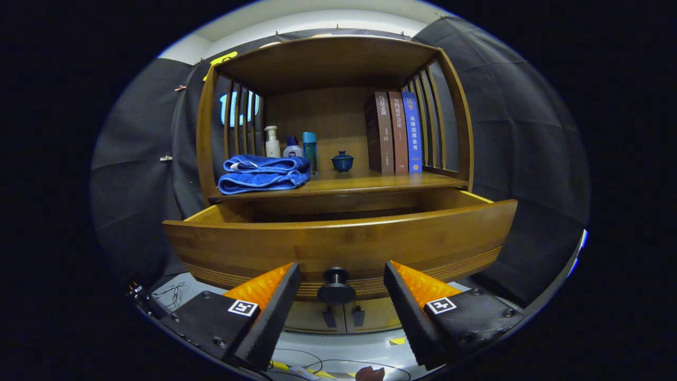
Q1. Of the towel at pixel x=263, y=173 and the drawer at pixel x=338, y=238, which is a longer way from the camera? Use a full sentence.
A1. Of the towel at pixel x=263, y=173 and the drawer at pixel x=338, y=238, the one sitting further away is the towel.

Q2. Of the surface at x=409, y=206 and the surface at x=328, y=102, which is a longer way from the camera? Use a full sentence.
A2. Of the surface at x=409, y=206 and the surface at x=328, y=102, the one sitting further away is the surface at x=328, y=102.

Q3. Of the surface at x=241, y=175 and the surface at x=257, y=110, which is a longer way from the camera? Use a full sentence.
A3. Of the surface at x=241, y=175 and the surface at x=257, y=110, the one sitting further away is the surface at x=257, y=110.

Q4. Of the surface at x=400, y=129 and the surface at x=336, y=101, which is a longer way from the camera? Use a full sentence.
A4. Of the surface at x=400, y=129 and the surface at x=336, y=101, the one sitting further away is the surface at x=336, y=101.

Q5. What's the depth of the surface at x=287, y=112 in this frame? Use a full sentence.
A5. The camera sees the surface at x=287, y=112 at a depth of 54.1 centimetres.

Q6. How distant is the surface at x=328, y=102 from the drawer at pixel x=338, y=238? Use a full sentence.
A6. A straight line from the drawer at pixel x=338, y=238 to the surface at x=328, y=102 would be 57.7 centimetres long.

